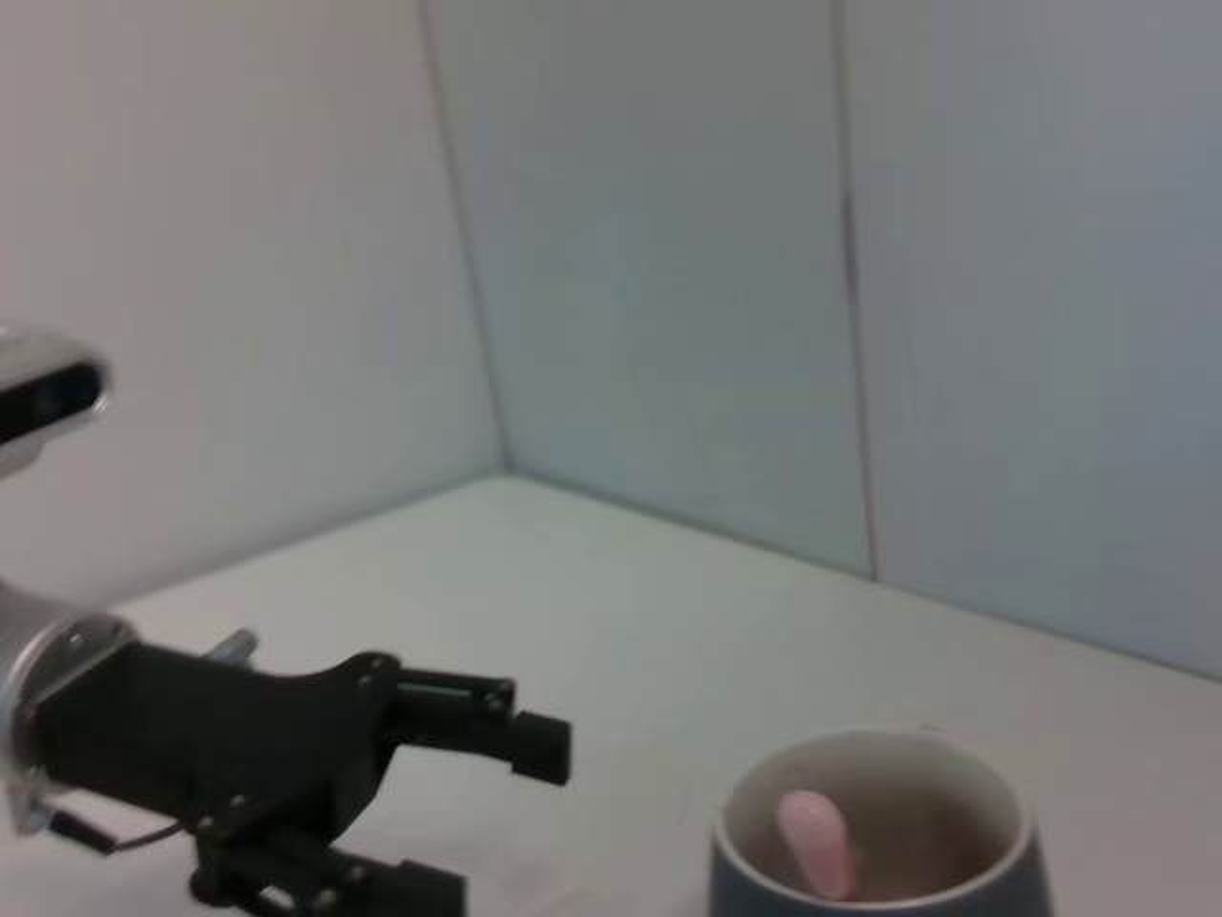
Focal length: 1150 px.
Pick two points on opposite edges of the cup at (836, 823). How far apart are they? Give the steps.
Actual size ≈ 7.8 cm
Edges: (716, 823), (1037, 823)
Size in pixels = 1037 − 716 = 321 px
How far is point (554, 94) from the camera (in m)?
0.724
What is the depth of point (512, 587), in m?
0.696
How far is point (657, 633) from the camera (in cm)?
60.6
